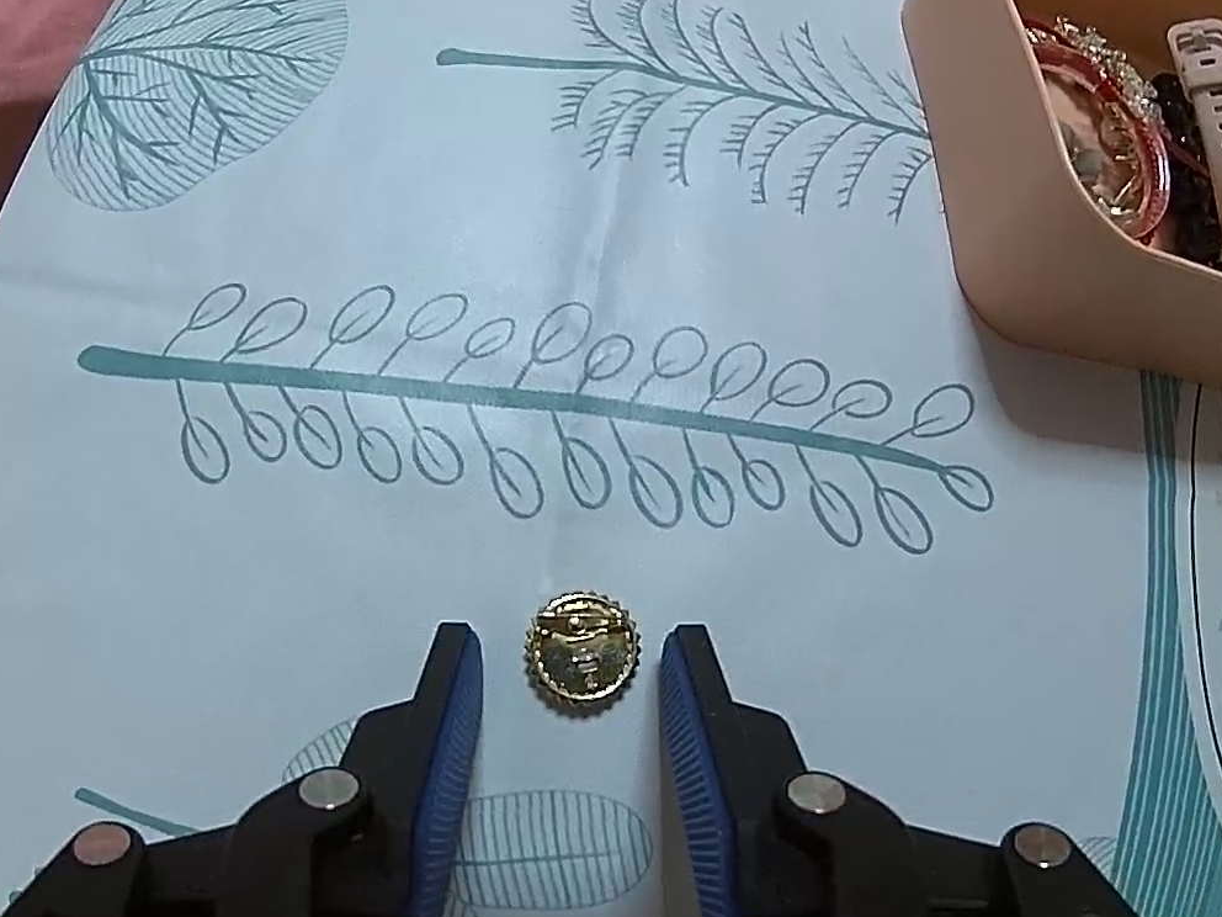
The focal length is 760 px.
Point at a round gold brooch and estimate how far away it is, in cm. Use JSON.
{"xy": [580, 669], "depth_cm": 12.7}
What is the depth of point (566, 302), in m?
0.15
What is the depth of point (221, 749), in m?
0.12
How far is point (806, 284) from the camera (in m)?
0.15
